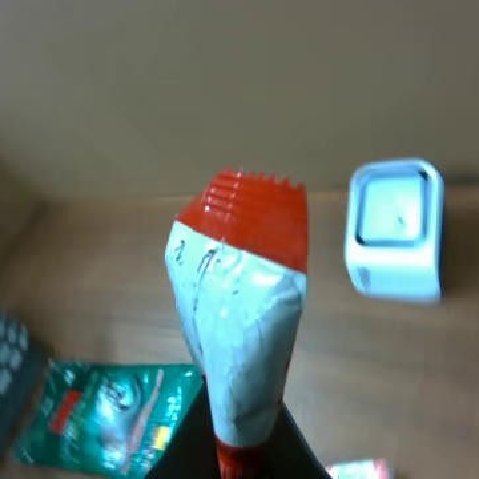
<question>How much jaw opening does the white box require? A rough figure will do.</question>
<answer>The physical width of the white box comes out to 91mm.</answer>
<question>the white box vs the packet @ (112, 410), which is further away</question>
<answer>Out of the white box and the packet @ (112, 410), the one further from the camera is the packet.</answer>
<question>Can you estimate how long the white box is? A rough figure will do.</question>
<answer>Measured end to end, the white box is approximately 145mm.</answer>
